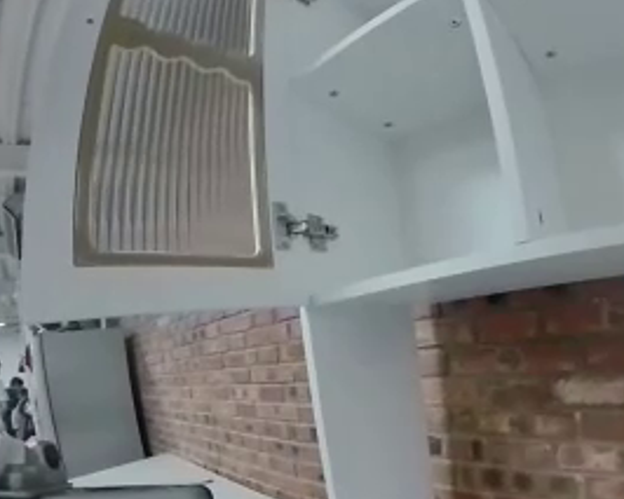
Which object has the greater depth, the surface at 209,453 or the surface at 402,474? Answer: The surface at 209,453
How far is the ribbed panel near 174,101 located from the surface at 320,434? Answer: 43.6 cm
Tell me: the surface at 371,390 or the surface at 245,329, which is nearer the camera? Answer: The surface at 371,390
